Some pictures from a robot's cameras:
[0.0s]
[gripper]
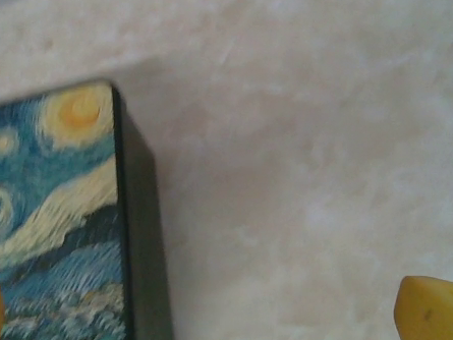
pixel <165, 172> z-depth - 30.1 cm
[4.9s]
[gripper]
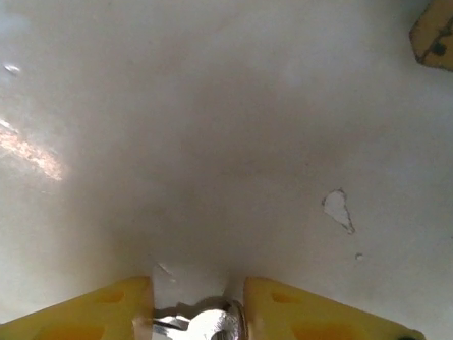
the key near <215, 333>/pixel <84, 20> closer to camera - pixel <84, 20>
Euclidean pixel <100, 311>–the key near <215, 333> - 3.5 cm
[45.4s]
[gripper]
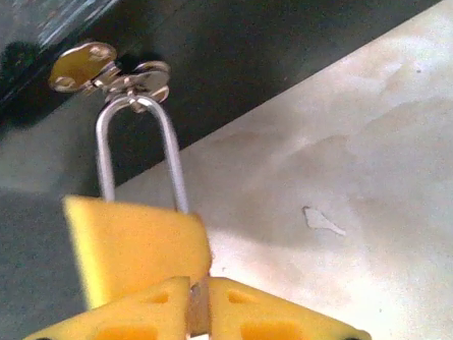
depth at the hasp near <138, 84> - 12.3 cm
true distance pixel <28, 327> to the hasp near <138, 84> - 7.4 cm
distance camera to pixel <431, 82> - 12.9 cm
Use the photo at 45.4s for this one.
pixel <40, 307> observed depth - 8.4 cm
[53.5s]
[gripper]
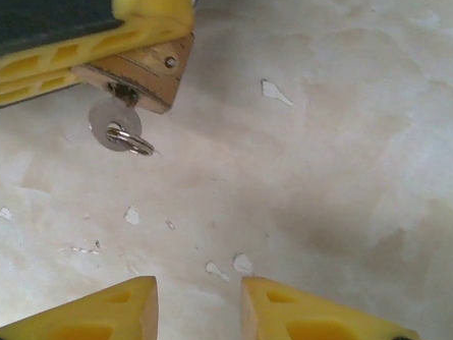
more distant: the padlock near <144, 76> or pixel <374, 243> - pixel <374, 243>
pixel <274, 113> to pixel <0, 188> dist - 12.1 cm
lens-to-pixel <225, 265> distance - 15.5 cm
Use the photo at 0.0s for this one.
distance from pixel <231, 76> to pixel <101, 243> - 19.1 cm
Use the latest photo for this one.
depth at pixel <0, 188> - 16.6 cm
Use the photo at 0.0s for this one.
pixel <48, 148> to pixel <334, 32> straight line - 24.8 cm
